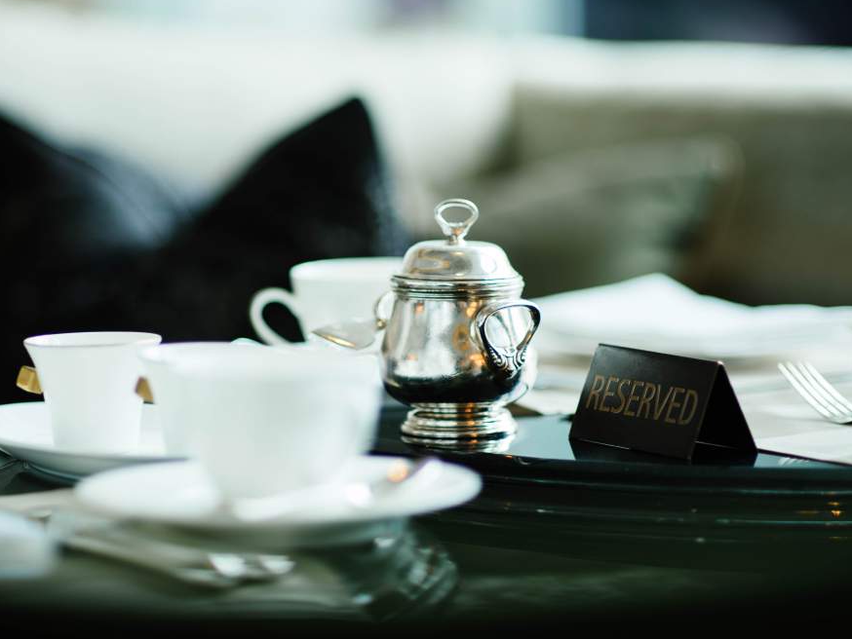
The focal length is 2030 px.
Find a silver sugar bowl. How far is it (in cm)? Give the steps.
Position in the image: (456, 337)
Edge pixels: (456, 199), (459, 449)
Apparent span = √((459 − 456)² + (449 − 199)²) = 250 px
Real span ≈ 12.3 cm
Distance from the camera = focal length × real span / apparent span = 2030 × 12.3 / 250 = 99.9 cm
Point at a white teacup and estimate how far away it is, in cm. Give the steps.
Position in the image: (277, 418)
Edge pixels: (186, 423), (377, 412)
Apparent span = √((377 − 186)² + (423 − 412)²) = 191 px
Real span ≈ 7.8 cm
Distance from the camera = focal length × real span / apparent span = 2030 × 7.8 / 191 = 82.9 cm
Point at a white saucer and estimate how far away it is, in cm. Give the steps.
Position in the image: (297, 527)
Edge pixels: (79, 497), (477, 494)
Apparent span = √((477 − 79)² + (497 − 494)²) = 398 px
Real span ≈ 16.1 cm
Distance from the camera = focal length × real span / apparent span = 2030 × 16.1 / 398 = 82.1 cm
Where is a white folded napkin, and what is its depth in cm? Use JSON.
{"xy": [688, 320], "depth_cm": 132.4}
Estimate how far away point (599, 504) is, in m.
0.927
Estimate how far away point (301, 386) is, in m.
0.815
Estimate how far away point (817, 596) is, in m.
0.871
